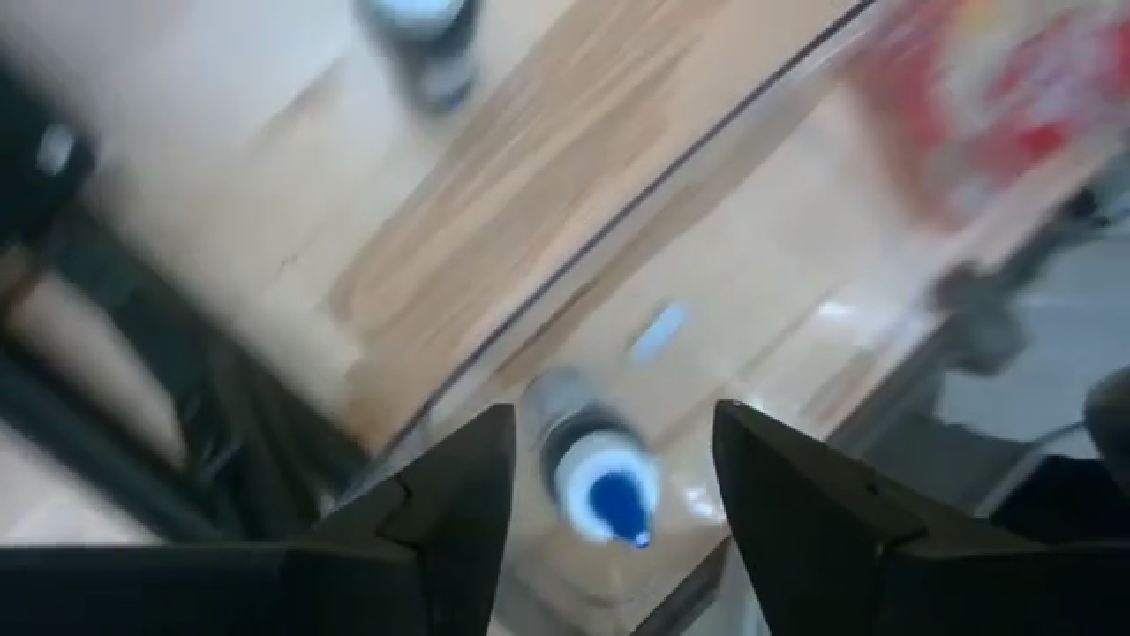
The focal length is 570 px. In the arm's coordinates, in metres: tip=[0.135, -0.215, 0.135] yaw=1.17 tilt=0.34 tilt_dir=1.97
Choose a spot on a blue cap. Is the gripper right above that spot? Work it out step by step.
Blue cap: pixel (618, 502)
Going straight down, the gripper lands at: (512, 332)
Error right in the image ≈ 0.016 m
Error up in the image ≈ -0.039 m
Image right, in the arm's axes = (cos(yaw), sin(yaw)) = (cos(1.17), sin(1.17)) = (0.390, 0.921)
Image up, in the arm's axes = (-sin(yaw), cos(yaw)) = (-0.921, 0.390)
Move = error right * image right + error up * image up = 0.016 * (0.390, 0.921) + (-0.039) * (-0.921, 0.390) = (0.042, 0.000) m
New position = tip + move = (0.135, -0.215) + (0.042, 0.000) = (0.177, -0.215) m
Length of the move = sqrt(0.042^2 + 0.000^2) = 0.042 m
Lined up (within 0.02 m)? 0.042 >= 0.02, so no
